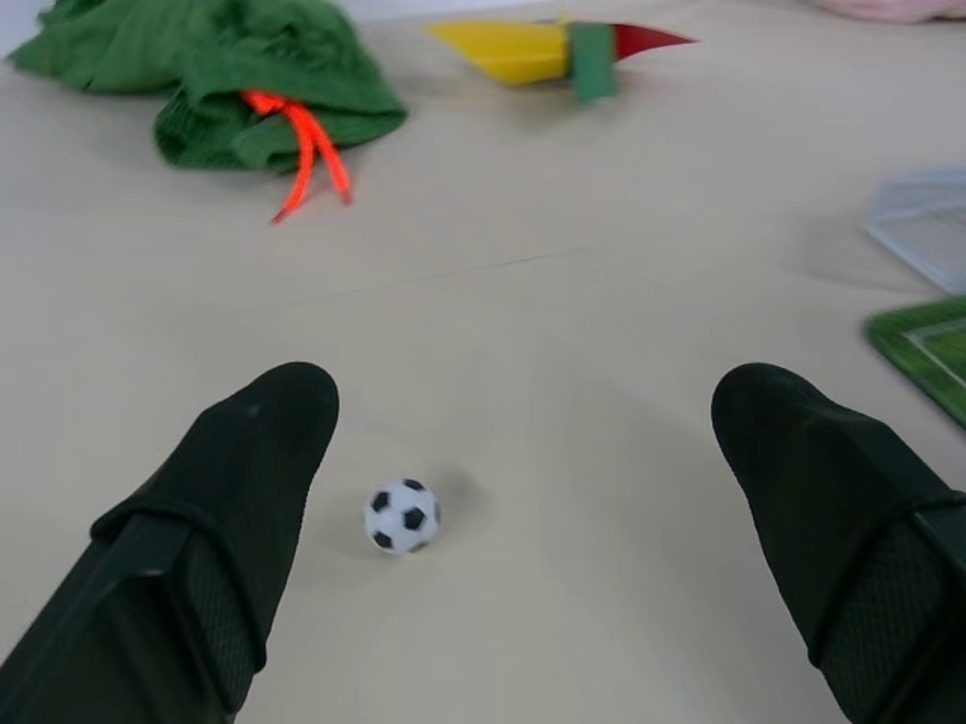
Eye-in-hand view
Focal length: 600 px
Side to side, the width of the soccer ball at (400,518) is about 2.3 cm.
